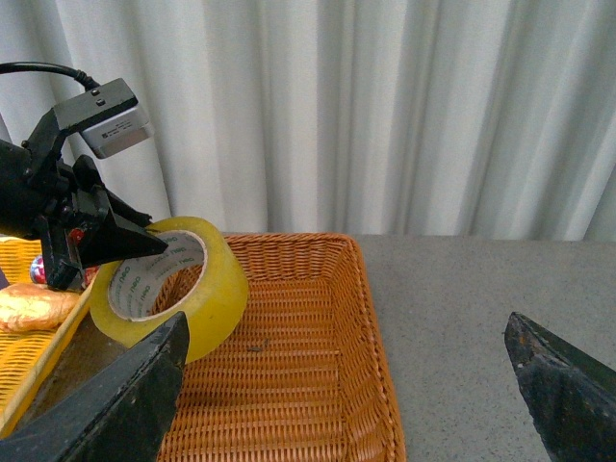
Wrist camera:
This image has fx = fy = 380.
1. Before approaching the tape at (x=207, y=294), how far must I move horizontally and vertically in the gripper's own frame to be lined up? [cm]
left by 8.0 cm, down by 10.2 cm
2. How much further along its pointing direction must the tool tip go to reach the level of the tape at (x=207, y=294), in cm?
13.8 cm
